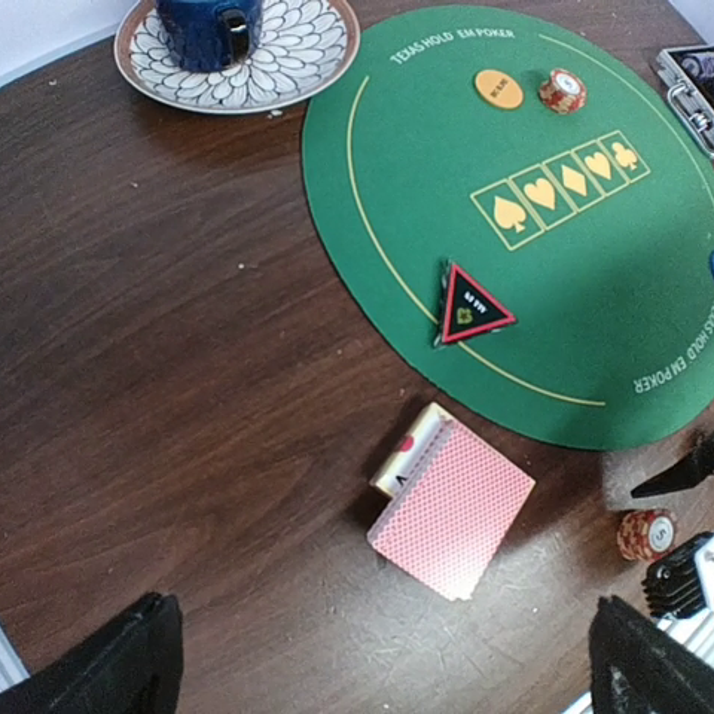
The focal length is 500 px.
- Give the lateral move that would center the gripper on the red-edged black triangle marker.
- Right by 2.5 inches
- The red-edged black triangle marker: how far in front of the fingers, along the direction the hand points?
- About 10.7 inches
